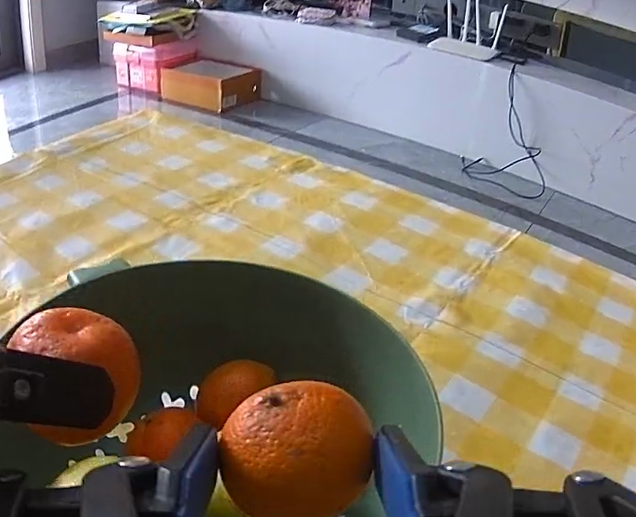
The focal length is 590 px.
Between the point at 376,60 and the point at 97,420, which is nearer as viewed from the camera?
the point at 97,420

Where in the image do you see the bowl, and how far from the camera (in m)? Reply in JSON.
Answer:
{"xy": [307, 312], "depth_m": 0.294}

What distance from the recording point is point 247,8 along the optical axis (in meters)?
2.062

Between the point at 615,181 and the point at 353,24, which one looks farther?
the point at 353,24

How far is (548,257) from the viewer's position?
48.5 centimetres

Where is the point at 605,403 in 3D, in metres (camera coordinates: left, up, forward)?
(-0.186, -0.091, 0.341)

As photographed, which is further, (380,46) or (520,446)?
(380,46)

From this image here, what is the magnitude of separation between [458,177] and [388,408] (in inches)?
55.69

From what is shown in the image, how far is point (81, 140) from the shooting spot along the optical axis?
0.639 m

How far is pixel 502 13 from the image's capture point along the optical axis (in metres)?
1.673

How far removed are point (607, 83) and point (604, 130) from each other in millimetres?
240

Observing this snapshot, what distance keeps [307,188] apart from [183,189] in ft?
0.385

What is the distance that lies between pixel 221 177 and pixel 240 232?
0.107 meters

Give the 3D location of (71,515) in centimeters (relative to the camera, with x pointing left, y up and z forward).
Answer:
(3.9, -4.0, 8.1)

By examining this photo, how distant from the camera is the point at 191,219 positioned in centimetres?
49.7

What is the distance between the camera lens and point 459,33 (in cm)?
176.0

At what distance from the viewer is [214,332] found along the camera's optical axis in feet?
1.015

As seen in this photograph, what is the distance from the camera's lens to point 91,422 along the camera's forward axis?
156 millimetres
